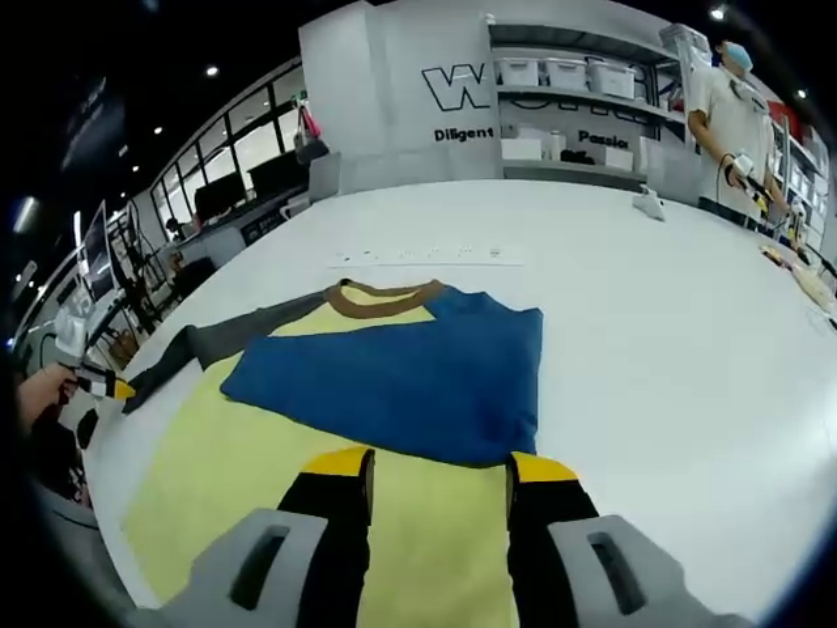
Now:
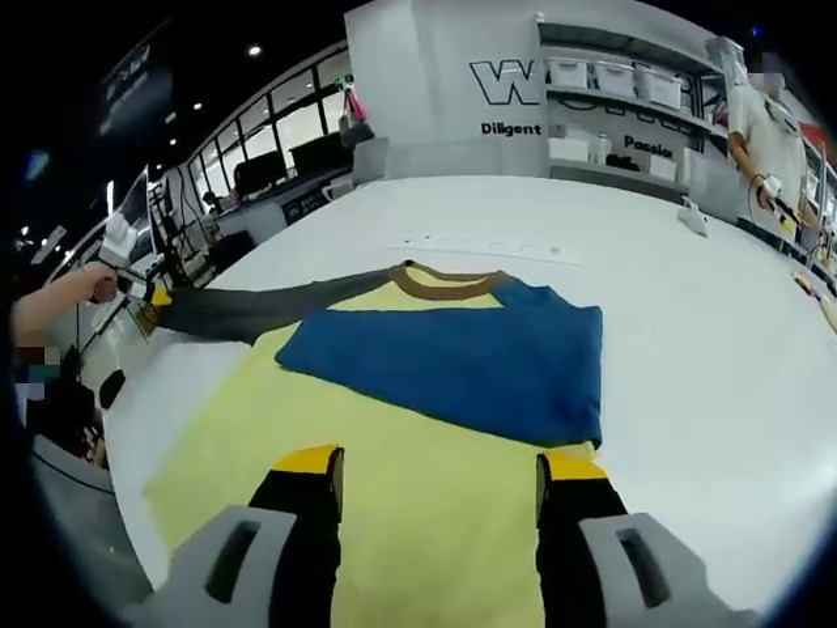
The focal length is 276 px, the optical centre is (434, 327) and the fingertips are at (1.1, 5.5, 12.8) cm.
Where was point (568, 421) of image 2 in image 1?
[499, 438]
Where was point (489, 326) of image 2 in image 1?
[421, 340]
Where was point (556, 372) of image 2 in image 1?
[489, 383]
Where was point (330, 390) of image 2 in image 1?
[269, 419]
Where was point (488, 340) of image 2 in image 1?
[417, 357]
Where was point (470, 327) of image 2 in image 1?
[401, 344]
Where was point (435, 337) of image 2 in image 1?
[367, 357]
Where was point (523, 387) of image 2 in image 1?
[454, 404]
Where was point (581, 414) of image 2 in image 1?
[514, 428]
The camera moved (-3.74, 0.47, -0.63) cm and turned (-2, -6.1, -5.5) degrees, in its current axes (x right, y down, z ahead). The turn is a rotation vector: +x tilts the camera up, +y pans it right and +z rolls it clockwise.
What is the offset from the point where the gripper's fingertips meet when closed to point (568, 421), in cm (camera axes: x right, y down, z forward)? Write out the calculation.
In image 1: (499, 438)
Lens distortion: too large to triangulate
Depth by eye: about 15.9 cm
Right of the camera: about 8.8 cm
Down from the camera: about 6.2 cm
Offset = (right, down, depth) - fingertips = (8.8, 6.2, 15.9) - (1.1, 5.5, 12.8) = (7.7, 0.7, 3.1) cm
Between the fingers? no
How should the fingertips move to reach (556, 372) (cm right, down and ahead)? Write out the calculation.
In image 1: (489, 383)
Lens distortion: too large to triangulate
Depth by eye: about 19.1 cm
Right of the camera: about 9.2 cm
Down from the camera: about 3.3 cm
Offset = (right, down, depth) - fingertips = (9.2, 3.3, 19.1) - (1.1, 5.5, 12.8) = (8.1, -2.2, 6.3) cm
Between the fingers? no
